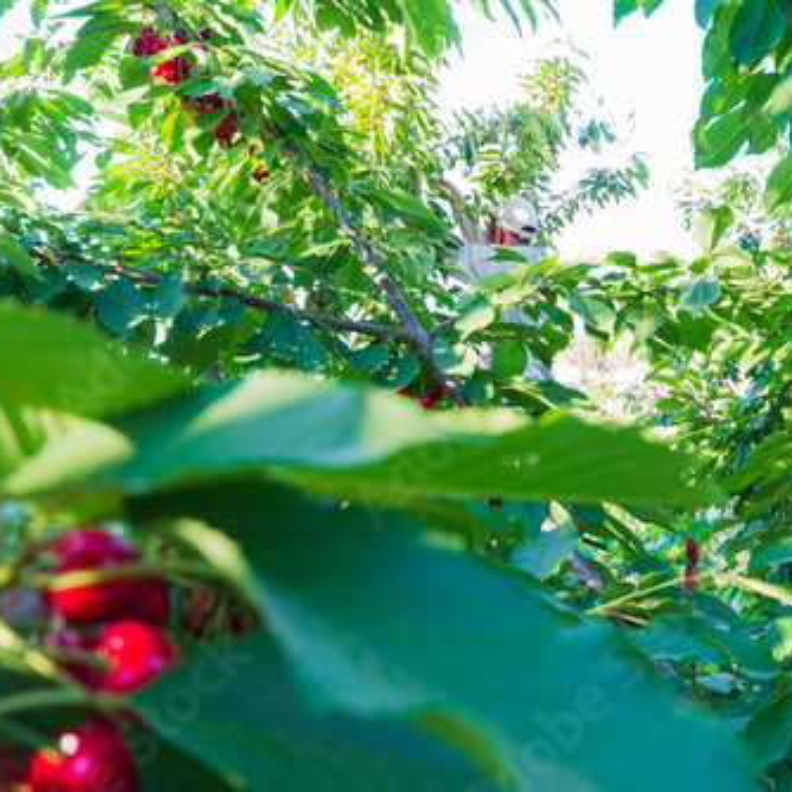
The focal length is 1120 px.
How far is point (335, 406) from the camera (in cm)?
21.6
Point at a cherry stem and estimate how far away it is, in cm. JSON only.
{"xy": [122, 572], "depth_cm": 22.6}
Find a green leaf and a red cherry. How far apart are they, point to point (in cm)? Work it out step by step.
Green leaf: at (361, 449), depth ≈ 20.9 cm
Red cherry: at (96, 594), depth ≈ 23.0 cm
Offset across the image ≈ 6.5 cm
Depth offset = 23.0 - 20.9 = 2.1 cm
Total distance = √(offset across the image² + depth offset²) = √(6.5² + 2.1²) = 6.8 cm
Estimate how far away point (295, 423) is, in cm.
21.4
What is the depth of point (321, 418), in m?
0.215
